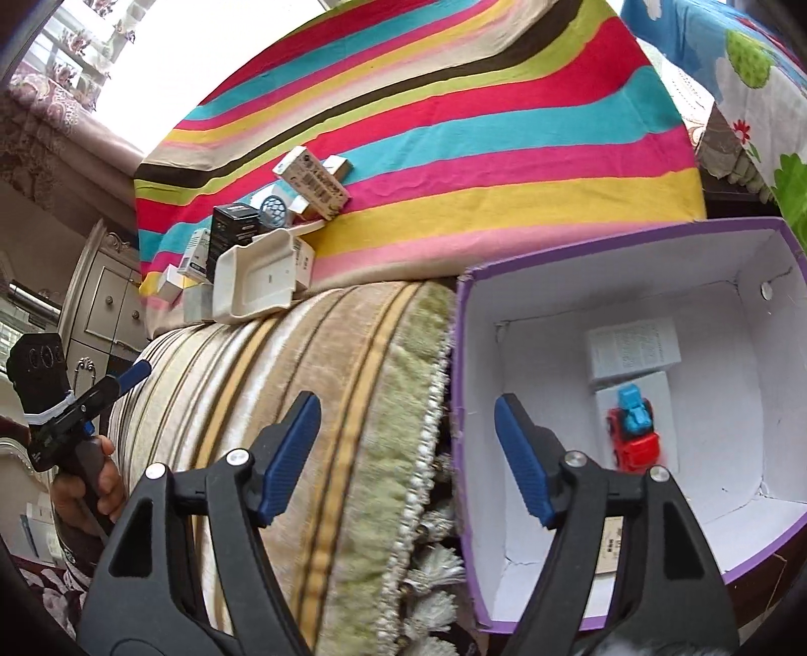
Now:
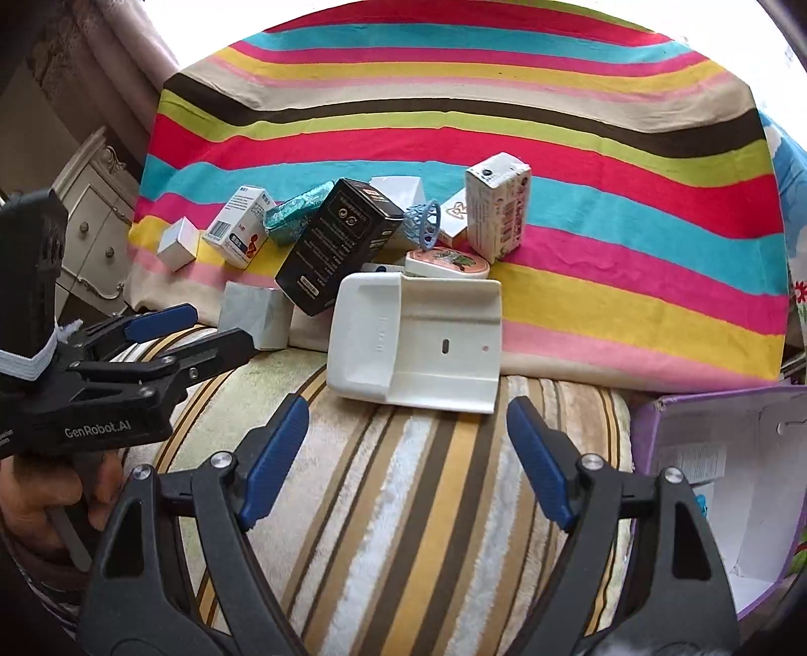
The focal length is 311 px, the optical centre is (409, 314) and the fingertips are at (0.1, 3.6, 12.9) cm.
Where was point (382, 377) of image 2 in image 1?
[229, 304]
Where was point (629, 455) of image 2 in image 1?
[428, 331]
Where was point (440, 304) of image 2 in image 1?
[263, 255]
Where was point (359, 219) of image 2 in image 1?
[225, 225]
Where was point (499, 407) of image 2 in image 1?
[296, 306]
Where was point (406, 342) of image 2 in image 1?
[252, 284]
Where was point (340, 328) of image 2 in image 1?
[215, 289]
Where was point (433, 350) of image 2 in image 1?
[264, 283]
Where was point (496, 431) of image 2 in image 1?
[285, 319]
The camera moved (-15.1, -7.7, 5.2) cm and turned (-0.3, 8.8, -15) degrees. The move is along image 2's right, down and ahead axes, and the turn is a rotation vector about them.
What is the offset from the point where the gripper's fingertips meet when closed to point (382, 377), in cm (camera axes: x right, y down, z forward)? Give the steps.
Same point in image 1: (229, 304)
Lens distortion: too large to triangulate
Depth by eye ≈ 13.7 cm
Right of the camera = (x - centre x) * depth / focal length = (382 - 409) * 13.7 / 311 = -1.2 cm
Down from the camera = (y - centre y) * depth / focal length = (377 - 314) * 13.7 / 311 = 2.8 cm
Offset = (right, down, depth) - fingertips = (-1.2, 2.8, 13.7) - (0.1, 3.6, 12.9) = (-1.3, -0.8, 0.8) cm
Between the fingers? maybe
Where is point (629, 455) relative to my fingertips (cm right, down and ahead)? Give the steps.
Same point in image 1: (428, 331)
Lens distortion: too large to triangulate
Depth by eye ≈ 13.5 cm
Right of the camera ≈ 13.0 cm
Down from the camera ≈ 8.4 cm
Offset = (right, down, depth) - fingertips = (13.0, 8.4, 13.5) - (0.1, 3.6, 12.9) = (12.9, 4.8, 0.6) cm
Between the fingers? no
